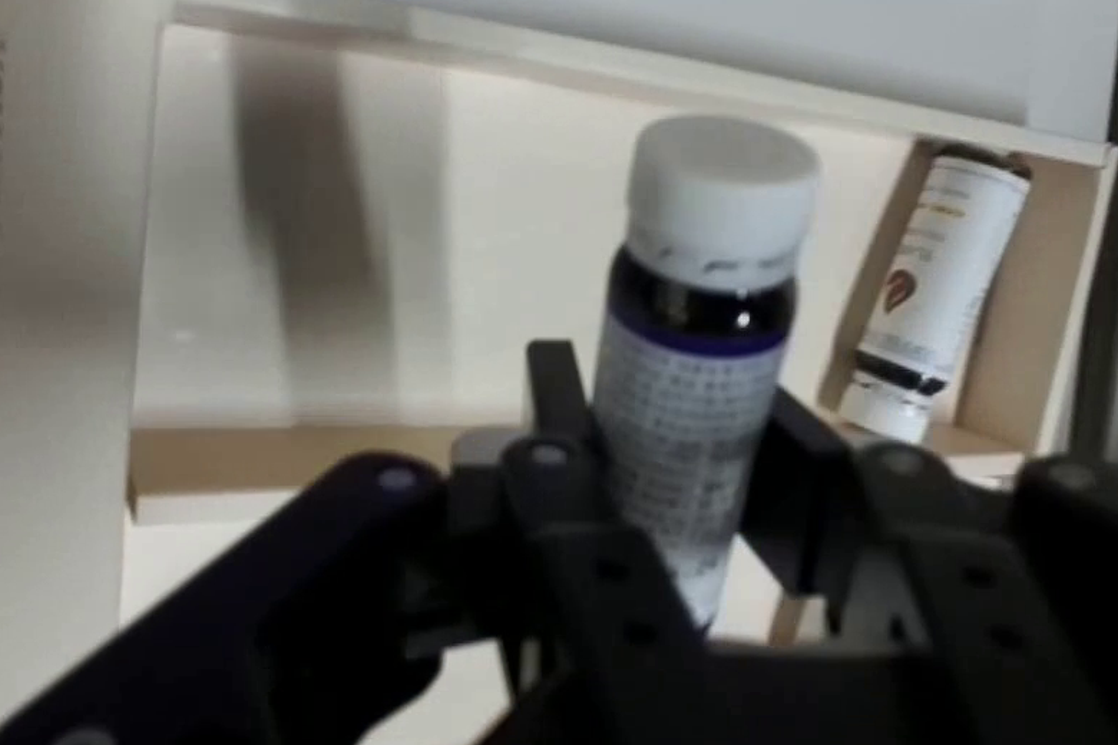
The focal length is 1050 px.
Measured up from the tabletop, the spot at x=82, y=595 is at 29mm.
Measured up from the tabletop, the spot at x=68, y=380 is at 30mm.
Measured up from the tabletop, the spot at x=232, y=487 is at 24mm.
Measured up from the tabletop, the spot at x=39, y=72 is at 30mm.
